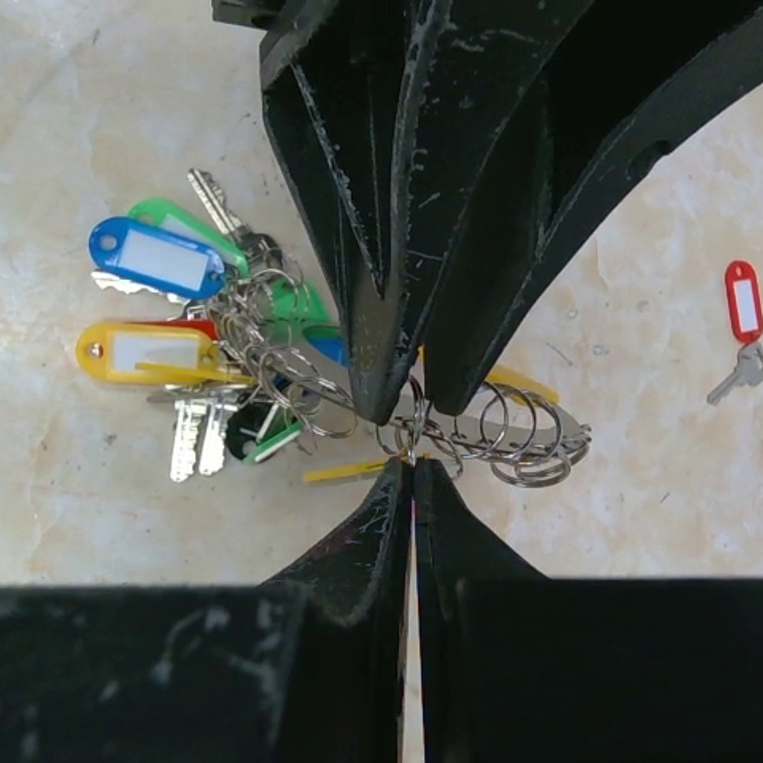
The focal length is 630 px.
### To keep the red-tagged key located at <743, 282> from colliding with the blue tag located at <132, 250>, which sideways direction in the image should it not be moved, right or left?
left

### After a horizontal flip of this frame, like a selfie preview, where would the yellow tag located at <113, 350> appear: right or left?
right

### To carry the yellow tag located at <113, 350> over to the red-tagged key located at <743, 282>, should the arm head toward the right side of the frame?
yes

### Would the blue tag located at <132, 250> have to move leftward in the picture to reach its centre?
no

